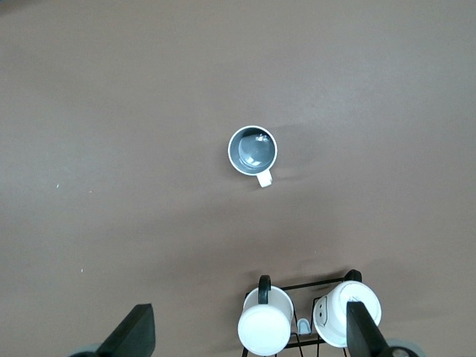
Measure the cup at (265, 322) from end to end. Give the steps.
Real span ≈ 11.6 cm
Edges: (257, 355), (275, 287)
Span in pixels = √((275 - 257)² + (355 - 287)²) = 70 px
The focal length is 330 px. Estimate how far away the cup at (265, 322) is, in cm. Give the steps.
Depth = focal length × real span / span in pixels = 330 × 11.6 / 70 = 54.7 cm
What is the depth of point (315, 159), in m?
0.635
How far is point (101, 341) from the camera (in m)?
0.713
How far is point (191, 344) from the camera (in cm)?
70.3
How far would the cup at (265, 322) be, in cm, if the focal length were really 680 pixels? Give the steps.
Depth = focal length × real span / span in pixels = 680 × 11.6 / 70 = 112.7 cm
